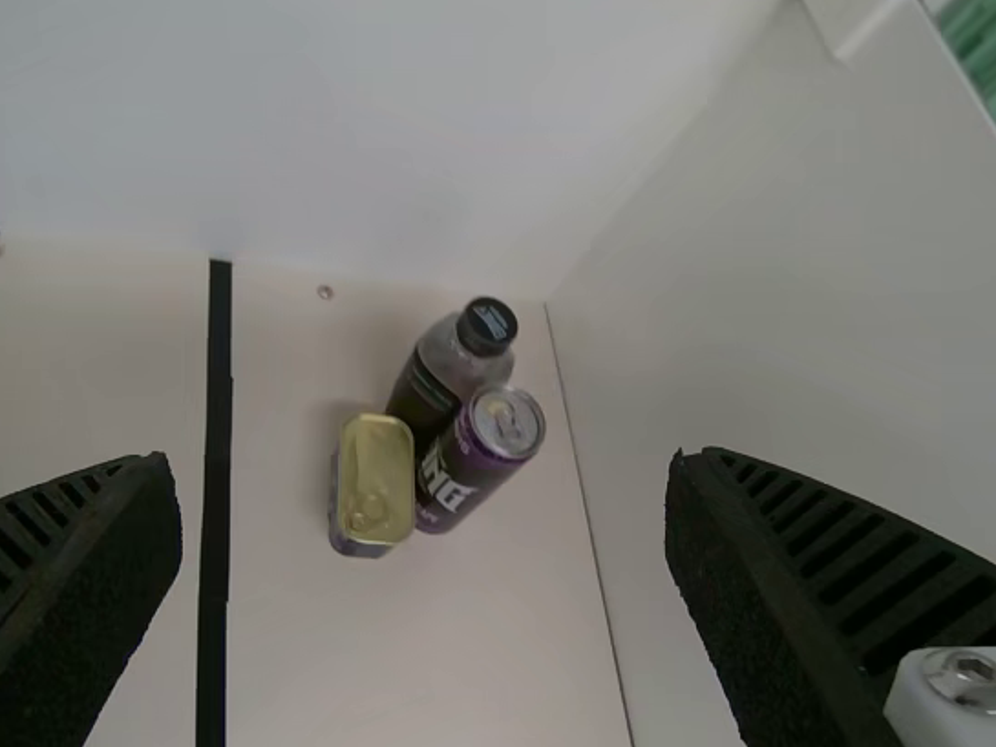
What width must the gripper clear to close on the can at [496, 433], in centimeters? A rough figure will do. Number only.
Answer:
5
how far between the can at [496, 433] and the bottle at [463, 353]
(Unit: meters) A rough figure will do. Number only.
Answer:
0.06
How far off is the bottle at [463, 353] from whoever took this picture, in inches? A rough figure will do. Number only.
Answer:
19
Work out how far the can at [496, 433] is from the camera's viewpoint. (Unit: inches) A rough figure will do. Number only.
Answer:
18
